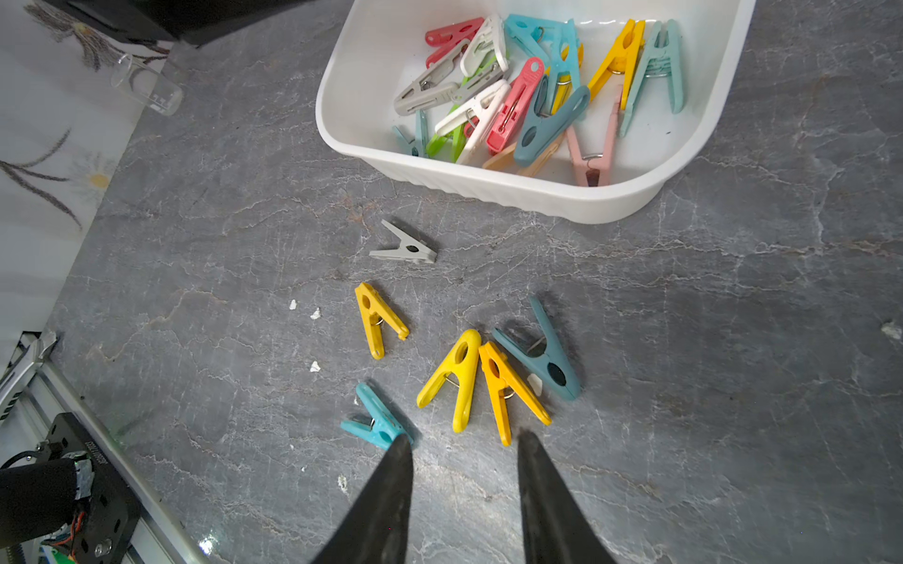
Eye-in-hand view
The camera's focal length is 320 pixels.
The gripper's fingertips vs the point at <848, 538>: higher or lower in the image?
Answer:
Higher
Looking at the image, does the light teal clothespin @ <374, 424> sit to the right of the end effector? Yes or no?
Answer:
No
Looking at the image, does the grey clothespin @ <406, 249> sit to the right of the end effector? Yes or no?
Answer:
No
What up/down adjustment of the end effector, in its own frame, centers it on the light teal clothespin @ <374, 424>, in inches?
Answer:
Down by 3.9 in
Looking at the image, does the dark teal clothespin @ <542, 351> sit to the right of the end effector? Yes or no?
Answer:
Yes
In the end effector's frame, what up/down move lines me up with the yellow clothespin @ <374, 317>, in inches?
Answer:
Down by 1.9 in
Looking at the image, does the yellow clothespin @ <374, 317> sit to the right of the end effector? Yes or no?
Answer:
No
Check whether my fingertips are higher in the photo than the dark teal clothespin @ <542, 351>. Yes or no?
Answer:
No
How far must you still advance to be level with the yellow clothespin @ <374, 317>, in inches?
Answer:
5.6 in
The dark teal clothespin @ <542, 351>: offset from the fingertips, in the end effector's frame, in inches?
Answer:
Right by 2.0 in; down by 1.6 in; forward by 3.7 in
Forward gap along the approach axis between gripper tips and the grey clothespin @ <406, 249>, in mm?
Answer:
161 mm
